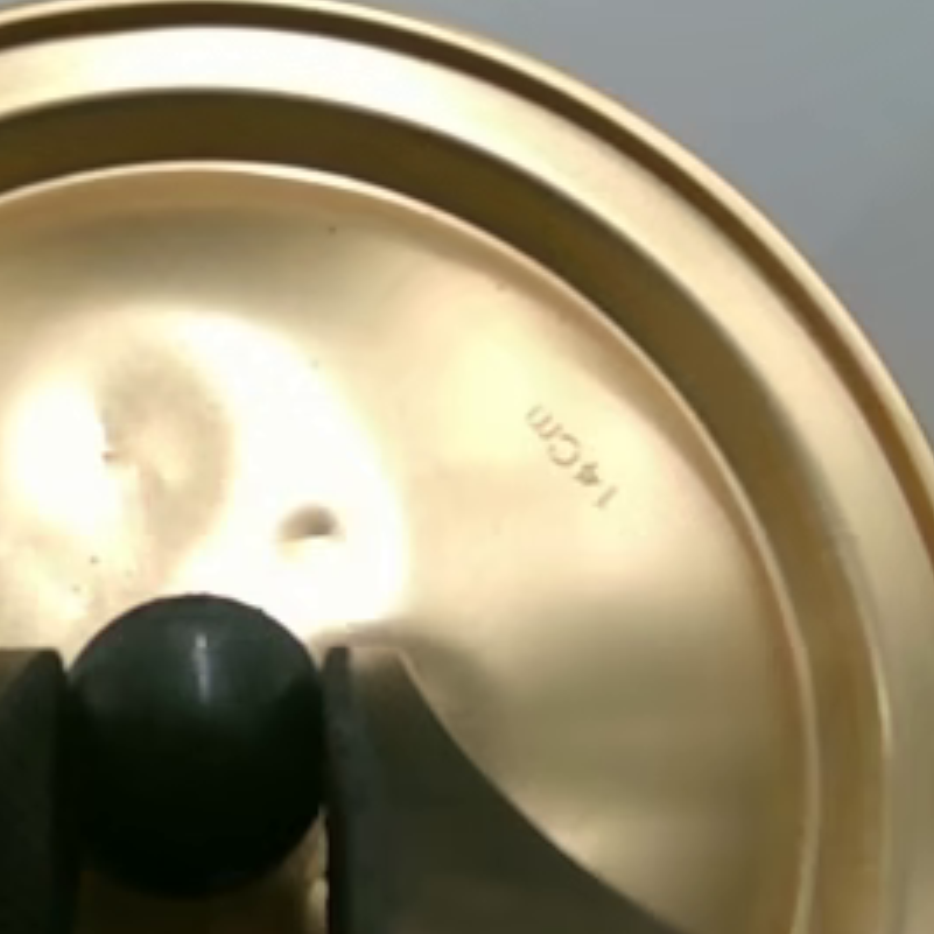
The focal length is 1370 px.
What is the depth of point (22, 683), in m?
0.115
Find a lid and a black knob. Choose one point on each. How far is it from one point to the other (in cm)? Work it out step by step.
Lid: at (299, 306), depth ≈ 15.6 cm
Black knob: at (197, 743), depth ≈ 12.2 cm
Difference in the image plane ≈ 4.1 cm
Depth difference = 15.6 - 12.2 = 3.4 cm
Distance = √(difference in the image plane² + depth difference²) = √(4.1² + 3.4²) = 5.3 cm
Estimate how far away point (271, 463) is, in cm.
15.0
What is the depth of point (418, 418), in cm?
15.2
